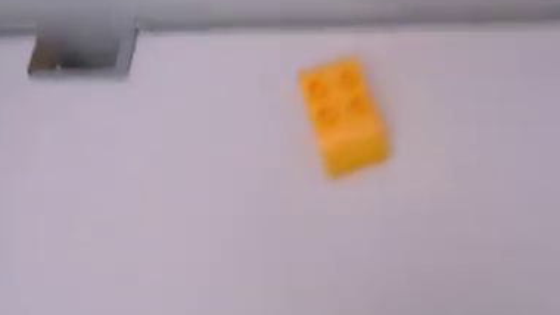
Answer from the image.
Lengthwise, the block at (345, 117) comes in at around 5.6 centimeters.
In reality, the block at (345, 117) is 3.3 centimeters wide.
